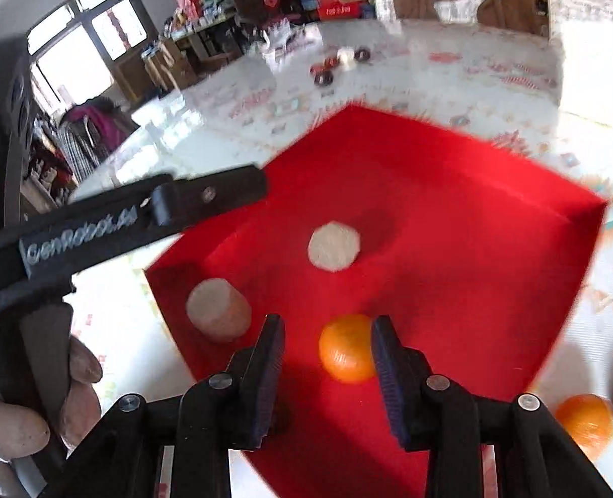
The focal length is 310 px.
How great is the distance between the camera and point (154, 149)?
0.474m

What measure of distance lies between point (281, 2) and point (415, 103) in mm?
3542

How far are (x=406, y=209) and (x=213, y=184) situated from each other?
0.464ft

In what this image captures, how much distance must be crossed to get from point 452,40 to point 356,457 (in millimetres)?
568

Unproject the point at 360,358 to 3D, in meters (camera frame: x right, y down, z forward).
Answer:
(0.024, 0.051, 0.135)

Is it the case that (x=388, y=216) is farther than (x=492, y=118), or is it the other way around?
(x=492, y=118)

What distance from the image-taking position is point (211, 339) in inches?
7.29

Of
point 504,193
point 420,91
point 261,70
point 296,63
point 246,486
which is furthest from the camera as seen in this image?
point 261,70

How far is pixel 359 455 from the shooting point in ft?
0.418

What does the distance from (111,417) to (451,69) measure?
0.455m

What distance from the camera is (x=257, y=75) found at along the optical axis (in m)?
0.528

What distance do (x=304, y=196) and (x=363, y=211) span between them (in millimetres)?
56

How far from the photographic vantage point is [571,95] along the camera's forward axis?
19.4cm

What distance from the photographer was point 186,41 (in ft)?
11.290

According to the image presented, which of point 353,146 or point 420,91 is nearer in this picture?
point 353,146

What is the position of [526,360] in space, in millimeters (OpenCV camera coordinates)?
(113, 59, 123)

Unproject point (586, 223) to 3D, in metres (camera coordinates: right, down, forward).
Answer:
(0.183, -0.016, 0.140)

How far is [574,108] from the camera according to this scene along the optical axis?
0.666 ft

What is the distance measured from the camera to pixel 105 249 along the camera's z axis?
0.244 ft

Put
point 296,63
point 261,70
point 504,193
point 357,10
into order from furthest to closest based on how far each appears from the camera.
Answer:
1. point 357,10
2. point 261,70
3. point 296,63
4. point 504,193

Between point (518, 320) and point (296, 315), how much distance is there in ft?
0.435

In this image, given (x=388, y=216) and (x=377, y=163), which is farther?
(x=377, y=163)

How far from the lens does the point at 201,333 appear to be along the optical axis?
7.75 inches
